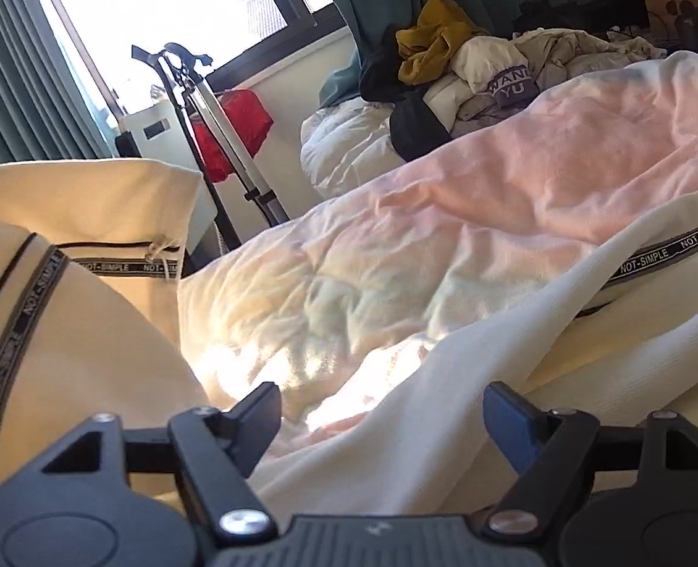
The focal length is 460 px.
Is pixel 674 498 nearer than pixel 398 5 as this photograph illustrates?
Yes

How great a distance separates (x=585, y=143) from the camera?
35.8 cm

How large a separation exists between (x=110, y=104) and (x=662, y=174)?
6.120 feet

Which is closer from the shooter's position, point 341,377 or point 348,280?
point 341,377

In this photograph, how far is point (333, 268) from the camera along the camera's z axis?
43.3cm

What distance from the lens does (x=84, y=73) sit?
1.447 m

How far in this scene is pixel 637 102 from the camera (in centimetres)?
37.3

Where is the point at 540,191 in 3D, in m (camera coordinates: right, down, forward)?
(0.161, -0.078, 0.360)

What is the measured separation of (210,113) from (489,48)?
790 millimetres

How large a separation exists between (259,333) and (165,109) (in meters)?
0.900

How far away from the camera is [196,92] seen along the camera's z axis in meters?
1.204

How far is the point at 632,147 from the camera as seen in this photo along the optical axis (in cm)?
32.9

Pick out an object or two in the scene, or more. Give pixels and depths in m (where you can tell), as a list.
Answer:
- bed [497,176]: 0.402 m
- cream garment [682,331]

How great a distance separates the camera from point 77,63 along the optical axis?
1.421 m

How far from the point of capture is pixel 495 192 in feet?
1.290

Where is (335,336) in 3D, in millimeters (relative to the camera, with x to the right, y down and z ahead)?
(-11, 43, 370)

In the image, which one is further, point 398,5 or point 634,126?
point 398,5

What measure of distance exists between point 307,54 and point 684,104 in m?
1.325
